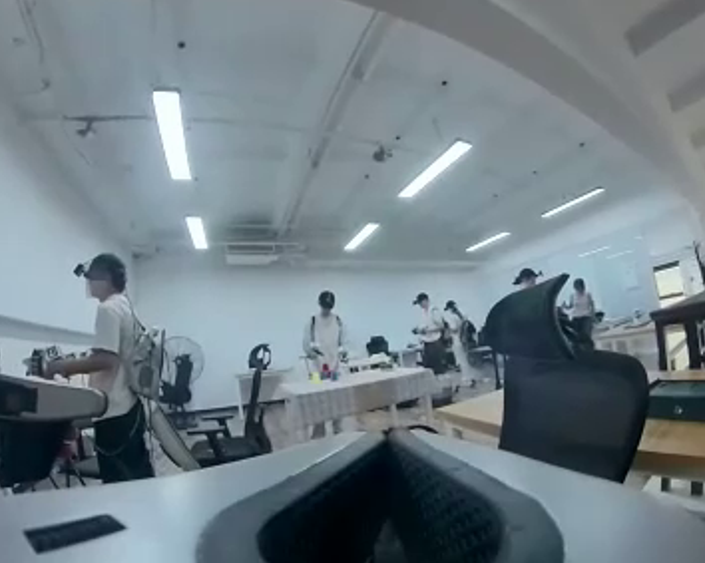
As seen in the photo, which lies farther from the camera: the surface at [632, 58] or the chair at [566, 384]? the surface at [632, 58]
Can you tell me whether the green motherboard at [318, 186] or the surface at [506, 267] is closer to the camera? I can't spot any green motherboard.
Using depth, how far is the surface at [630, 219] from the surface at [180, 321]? 853 cm
